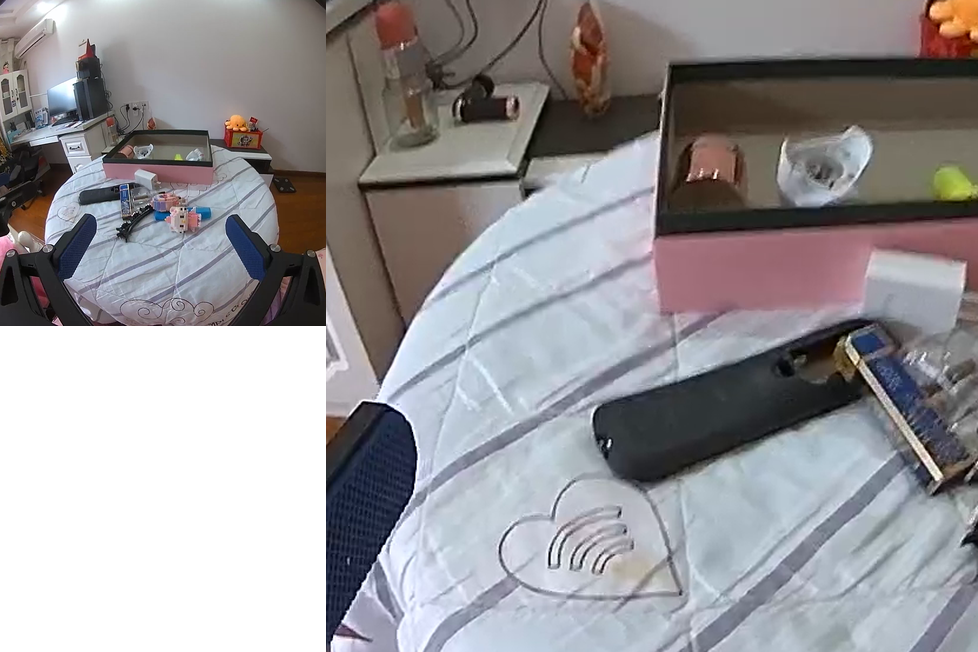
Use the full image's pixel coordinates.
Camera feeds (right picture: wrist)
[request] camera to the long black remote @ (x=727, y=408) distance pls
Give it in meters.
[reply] Approximately 0.308 m
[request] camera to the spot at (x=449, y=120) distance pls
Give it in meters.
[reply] Approximately 1.307 m
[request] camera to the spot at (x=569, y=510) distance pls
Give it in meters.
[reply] Approximately 0.281 m
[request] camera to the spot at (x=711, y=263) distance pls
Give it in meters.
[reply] Approximately 0.362 m
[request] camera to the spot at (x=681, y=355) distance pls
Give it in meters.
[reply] Approximately 0.351 m
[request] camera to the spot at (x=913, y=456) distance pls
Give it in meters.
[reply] Approximately 0.278 m
